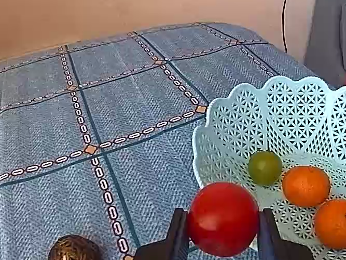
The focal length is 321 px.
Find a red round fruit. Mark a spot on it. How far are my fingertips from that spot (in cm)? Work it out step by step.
Where the fingertips would meet: at (219, 223), depth ≈ 13.1 cm
Red round fruit: at (223, 219), depth ≈ 11.1 cm
Forward = object depth - fingertip depth = 11.1 - 13.1 = -2.0 cm
Right of the fingertips ≈ 0.1 cm
Down from the fingertips ≈ -0.7 cm
Distance = √(forward² + right² + down²) = √((-2.0)² + 0.1² + (-0.7)²) = 2.1 cm
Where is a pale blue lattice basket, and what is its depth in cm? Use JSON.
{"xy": [301, 89], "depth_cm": 32.1}
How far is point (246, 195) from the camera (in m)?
0.119
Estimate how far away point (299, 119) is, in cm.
32.4
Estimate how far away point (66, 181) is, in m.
0.269
